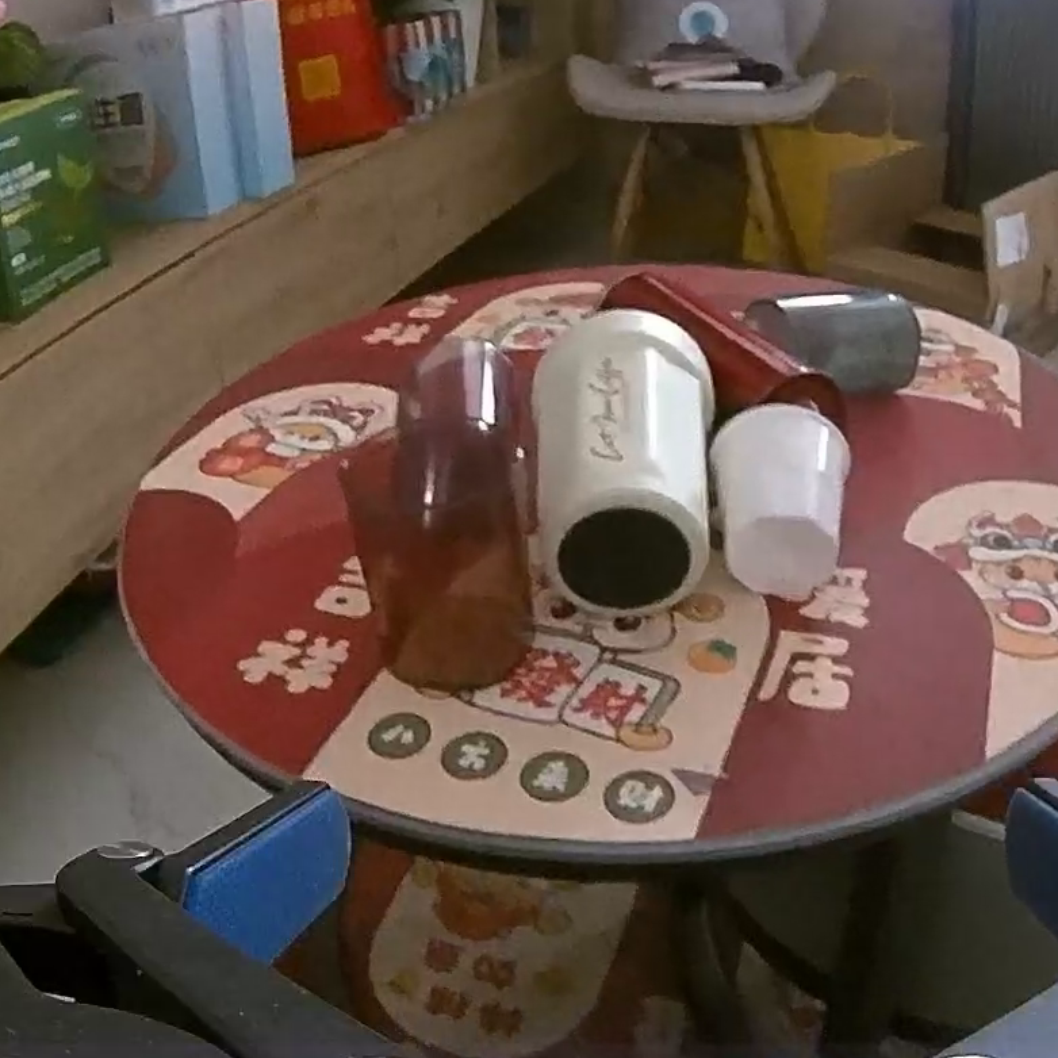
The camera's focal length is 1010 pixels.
Confirm or deny: the cream coffee tumbler near (624,388) is wider than 200 mm.
A) No B) Yes
Answer: A
Tell me how far into the scene the cream coffee tumbler near (624,388) sits, measured from the camera.
A) 432 mm B) 748 mm
Answer: A
The white cup near (781,462) is how far from the cream coffee tumbler near (624,388)?
A) 74 mm B) 155 mm
Answer: A
